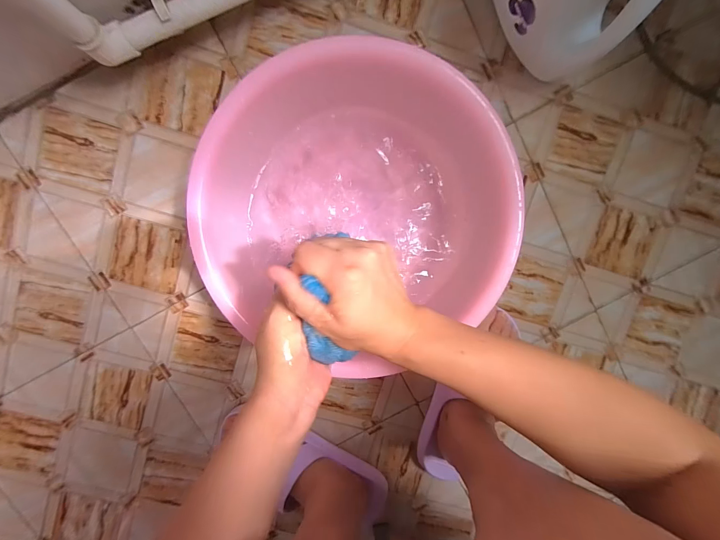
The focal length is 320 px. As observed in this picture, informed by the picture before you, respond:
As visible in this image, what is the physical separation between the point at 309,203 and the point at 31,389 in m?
0.47

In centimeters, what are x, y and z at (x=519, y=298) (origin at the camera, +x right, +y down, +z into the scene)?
(23.2, 4.1, 45.8)

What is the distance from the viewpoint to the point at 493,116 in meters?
0.32

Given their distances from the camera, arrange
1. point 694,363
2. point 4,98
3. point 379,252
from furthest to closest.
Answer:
1. point 694,363
2. point 4,98
3. point 379,252

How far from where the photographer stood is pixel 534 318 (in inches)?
18.29

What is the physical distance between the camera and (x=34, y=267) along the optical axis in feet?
1.37

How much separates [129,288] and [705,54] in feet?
2.74

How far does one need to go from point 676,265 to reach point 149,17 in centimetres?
74.5

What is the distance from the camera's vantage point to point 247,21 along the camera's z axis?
0.39m

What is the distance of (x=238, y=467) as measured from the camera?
0.23 metres

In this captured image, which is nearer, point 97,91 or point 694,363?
point 97,91

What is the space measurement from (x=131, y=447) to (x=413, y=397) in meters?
0.42

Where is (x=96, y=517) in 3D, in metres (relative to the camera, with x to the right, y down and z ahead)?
(-0.394, 0.370, 0.471)

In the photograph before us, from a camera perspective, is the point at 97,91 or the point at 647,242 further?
the point at 647,242

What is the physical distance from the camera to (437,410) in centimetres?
45.2

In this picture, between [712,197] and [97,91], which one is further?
[712,197]

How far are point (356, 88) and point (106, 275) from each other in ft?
1.31

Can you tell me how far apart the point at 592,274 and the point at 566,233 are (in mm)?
72

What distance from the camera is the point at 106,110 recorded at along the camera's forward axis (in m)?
0.39

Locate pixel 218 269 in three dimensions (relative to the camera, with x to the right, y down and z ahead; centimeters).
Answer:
(-14.6, 0.0, 32.6)

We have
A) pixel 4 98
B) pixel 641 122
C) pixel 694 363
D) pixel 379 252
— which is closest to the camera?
pixel 379 252

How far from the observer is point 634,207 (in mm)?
447

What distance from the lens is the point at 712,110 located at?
42.9cm
